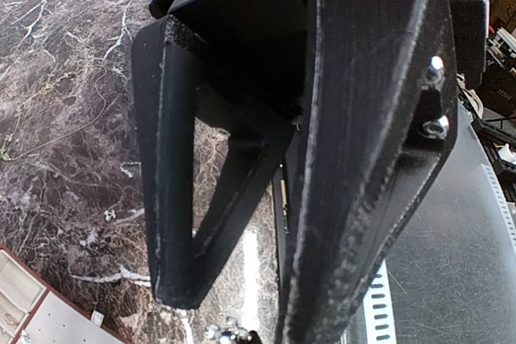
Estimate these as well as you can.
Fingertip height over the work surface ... 15.1 centimeters.
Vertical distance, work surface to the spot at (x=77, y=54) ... 0.0 centimeters.
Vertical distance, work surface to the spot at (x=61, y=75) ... 0.0 centimeters.
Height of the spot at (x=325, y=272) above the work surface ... 21.3 centimeters.
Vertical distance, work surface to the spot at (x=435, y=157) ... 21.4 centimeters.
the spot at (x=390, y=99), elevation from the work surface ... 23.4 centimeters.
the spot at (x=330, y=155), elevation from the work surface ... 22.3 centimeters.
